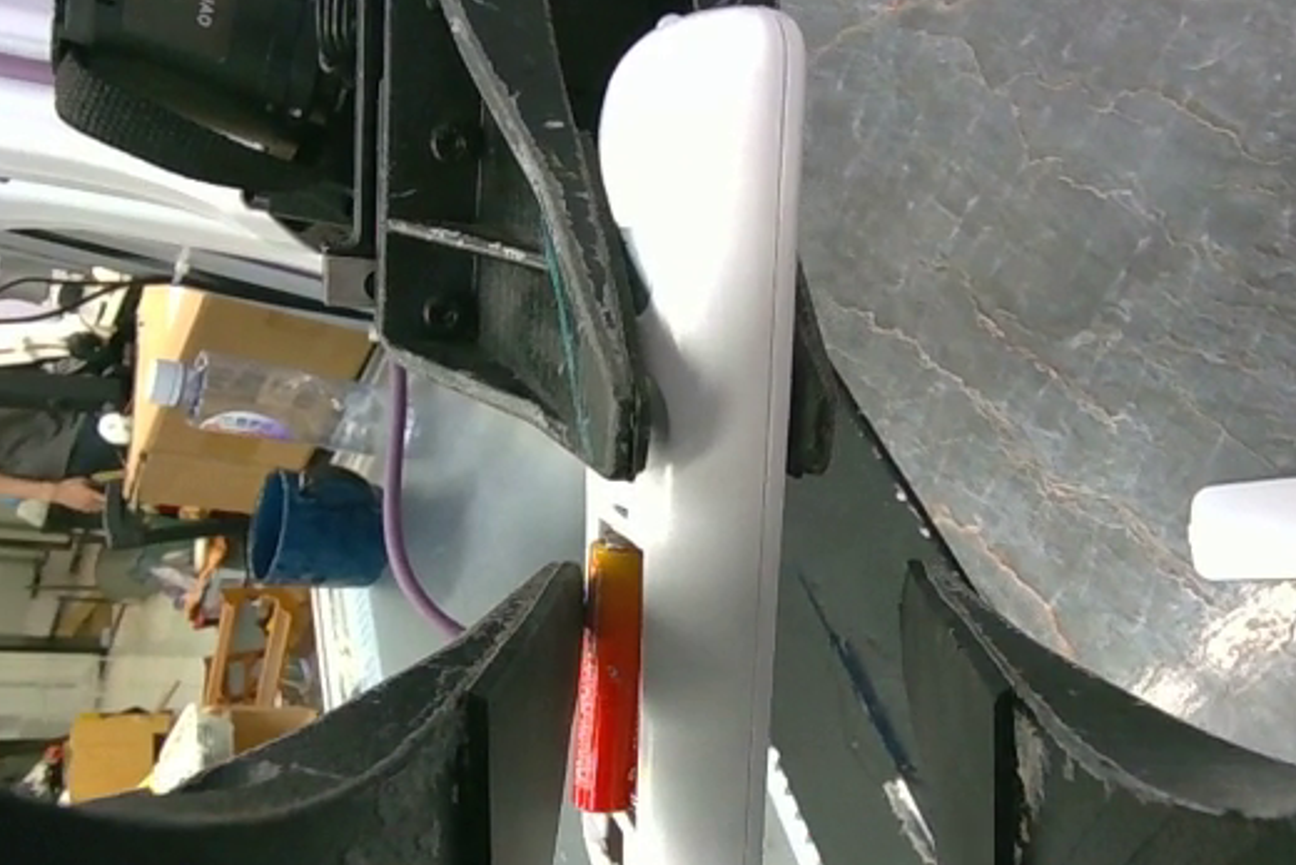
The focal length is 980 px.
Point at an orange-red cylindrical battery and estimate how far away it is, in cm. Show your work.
Location: (611, 651)
Edges: (600, 812), (617, 538)
Span in the image = √((617 − 600)² + (812 − 538)²) = 275 px
Real span ≈ 4.2 cm
Depth = focal length × real span / span in the image = 980 × 4.2 / 275 = 15.0 cm
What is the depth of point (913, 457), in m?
0.375
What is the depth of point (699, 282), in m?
0.127
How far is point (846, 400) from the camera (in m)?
0.410
